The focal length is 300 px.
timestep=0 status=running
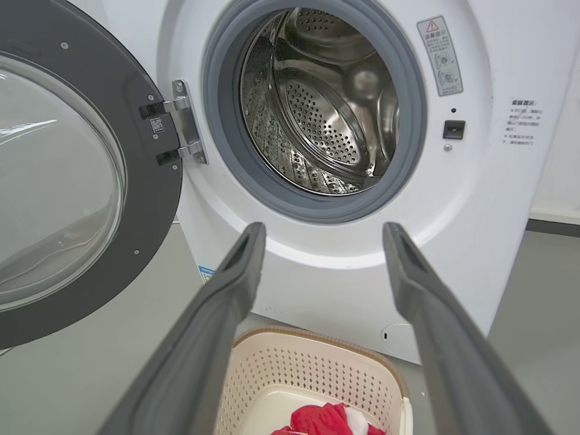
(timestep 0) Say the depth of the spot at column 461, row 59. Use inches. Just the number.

11.7

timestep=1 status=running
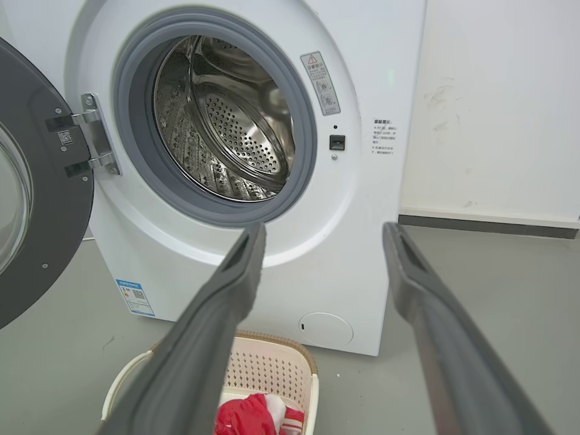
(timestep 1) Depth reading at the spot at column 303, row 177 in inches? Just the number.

18.7

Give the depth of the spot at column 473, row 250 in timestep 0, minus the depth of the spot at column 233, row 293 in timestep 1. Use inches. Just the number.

11.8

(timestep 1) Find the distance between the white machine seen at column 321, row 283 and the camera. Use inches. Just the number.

21.9

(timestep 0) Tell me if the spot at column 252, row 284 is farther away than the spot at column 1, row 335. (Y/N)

N.

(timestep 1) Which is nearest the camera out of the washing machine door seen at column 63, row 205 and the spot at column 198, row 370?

spot at column 198, row 370

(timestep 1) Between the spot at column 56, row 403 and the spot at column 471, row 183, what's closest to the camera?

spot at column 56, row 403

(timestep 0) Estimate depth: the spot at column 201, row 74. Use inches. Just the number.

18.6

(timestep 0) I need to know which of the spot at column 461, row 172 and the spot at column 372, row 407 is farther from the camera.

spot at column 372, row 407

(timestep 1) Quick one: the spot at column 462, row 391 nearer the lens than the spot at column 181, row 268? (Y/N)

Y.

